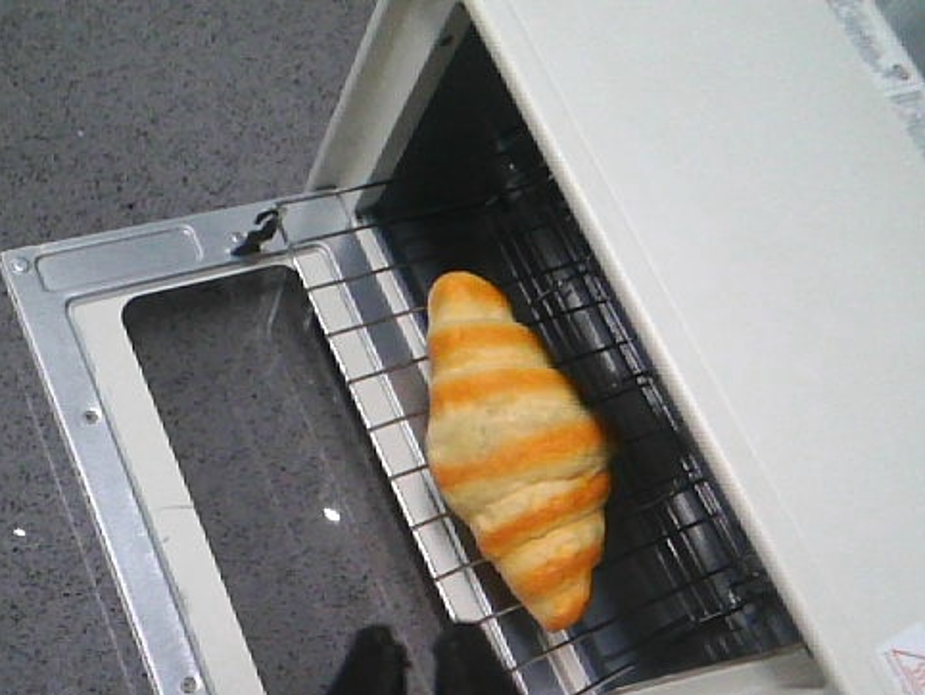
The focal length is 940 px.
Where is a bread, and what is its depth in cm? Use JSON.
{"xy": [521, 452], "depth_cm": 36.3}
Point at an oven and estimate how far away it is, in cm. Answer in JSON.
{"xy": [741, 221], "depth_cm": 33.1}
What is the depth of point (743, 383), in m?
0.303
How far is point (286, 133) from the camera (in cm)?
52.4
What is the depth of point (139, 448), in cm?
39.5
